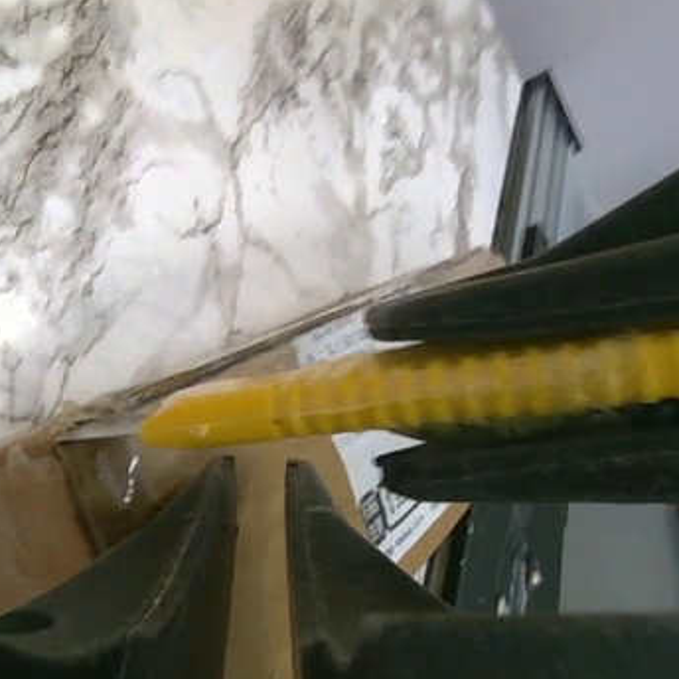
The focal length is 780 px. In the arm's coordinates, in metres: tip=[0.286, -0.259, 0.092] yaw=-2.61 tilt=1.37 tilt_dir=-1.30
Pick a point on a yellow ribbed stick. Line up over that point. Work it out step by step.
Yellow ribbed stick: pixel (502, 385)
Where the gripper would land: (18, 523)
Gap right in the image ≈ -0.028 m (as if seen from straight overhead; perspective puts the point's pixel right of the landing spot)
Gap up in the image ≈ -0.004 m
Image right, in the arm's axes = (cos(yaw), sin(yaw)) = (cos(-2.61), sin(-2.61)) = (-0.862, -0.507)
Image up, in the arm's axes = (-sin(yaw), cos(yaw)) = (0.507, -0.862)
Move = gap right × image right + gap up × image up = -0.028 × (-0.862, -0.507) + (-0.004) × (0.507, -0.862) = (0.022, 0.018) m
Goal = tip + move = (0.286, -0.259) + (0.022, 0.018) = (0.308, -0.241) m
Distance to move = √(0.022² + 0.018²) = 0.028 m
Lined up to begin with (within 0.02 m)? 0.028 ≥ 0.02, so no
